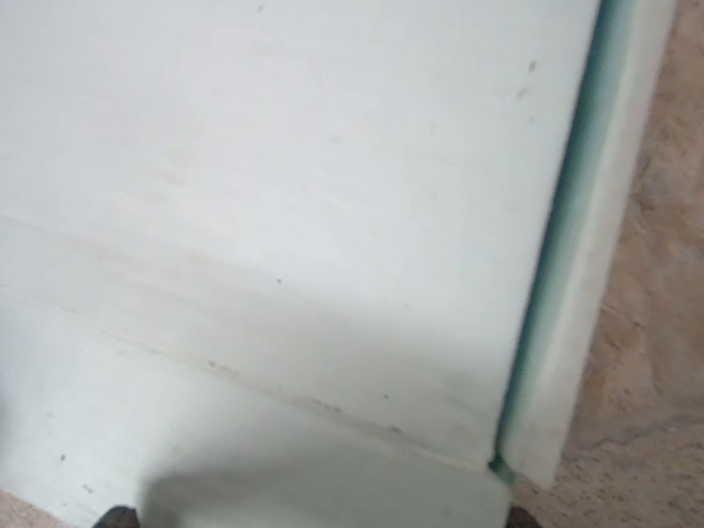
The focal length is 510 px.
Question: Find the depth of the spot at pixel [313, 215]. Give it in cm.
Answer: About 9 centimeters

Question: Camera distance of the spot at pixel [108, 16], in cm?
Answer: About 10 centimeters

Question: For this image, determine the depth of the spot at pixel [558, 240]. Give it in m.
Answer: About 0.08 meters

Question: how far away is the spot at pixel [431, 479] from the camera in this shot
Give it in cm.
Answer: About 8 centimeters

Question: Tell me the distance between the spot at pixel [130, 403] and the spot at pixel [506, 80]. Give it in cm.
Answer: About 9 centimeters

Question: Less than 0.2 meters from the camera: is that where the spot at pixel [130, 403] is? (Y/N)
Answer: Y

